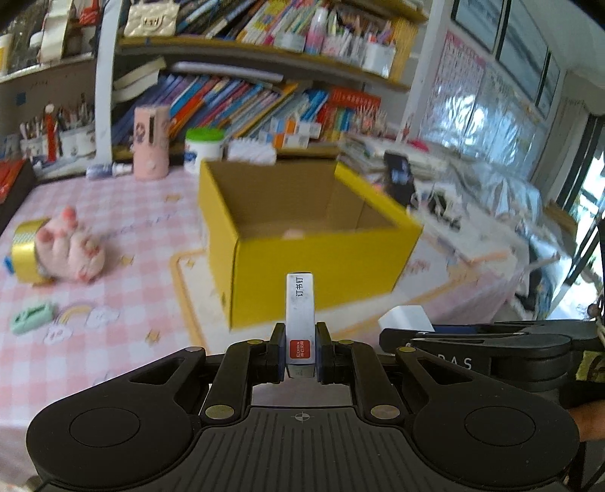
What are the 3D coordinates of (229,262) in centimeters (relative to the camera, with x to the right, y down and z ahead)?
(-6.9, 0.1, 25.7)

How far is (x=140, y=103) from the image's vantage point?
56.4 centimetres

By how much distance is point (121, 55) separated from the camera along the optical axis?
0.46 m

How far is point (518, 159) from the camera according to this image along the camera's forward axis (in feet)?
7.12

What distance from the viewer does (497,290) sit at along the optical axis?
1.790 ft

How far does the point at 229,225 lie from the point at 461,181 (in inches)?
59.28

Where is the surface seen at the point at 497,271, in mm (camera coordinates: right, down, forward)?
(458, 24, 559)

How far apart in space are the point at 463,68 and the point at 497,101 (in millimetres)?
604

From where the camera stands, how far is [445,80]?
119.9 cm

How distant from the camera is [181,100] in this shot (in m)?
0.62

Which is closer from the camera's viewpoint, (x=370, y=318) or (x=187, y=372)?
(x=187, y=372)

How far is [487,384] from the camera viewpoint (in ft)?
0.21

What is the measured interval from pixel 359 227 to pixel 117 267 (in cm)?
37.9

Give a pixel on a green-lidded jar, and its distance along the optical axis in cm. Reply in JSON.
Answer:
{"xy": [204, 148], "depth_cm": 57.2}

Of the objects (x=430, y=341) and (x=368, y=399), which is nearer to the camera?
(x=368, y=399)

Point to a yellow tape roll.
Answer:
[25,250]

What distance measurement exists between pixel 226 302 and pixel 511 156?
2.93 m

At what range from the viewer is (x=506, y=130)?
5.780ft

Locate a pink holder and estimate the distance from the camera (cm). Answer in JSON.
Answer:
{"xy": [151, 148], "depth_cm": 51.5}

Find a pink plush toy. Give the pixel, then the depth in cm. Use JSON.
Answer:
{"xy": [72, 250], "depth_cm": 26.3}

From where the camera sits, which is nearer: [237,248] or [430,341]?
[430,341]

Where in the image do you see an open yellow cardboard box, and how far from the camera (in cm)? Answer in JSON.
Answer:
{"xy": [314, 261], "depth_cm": 28.9}
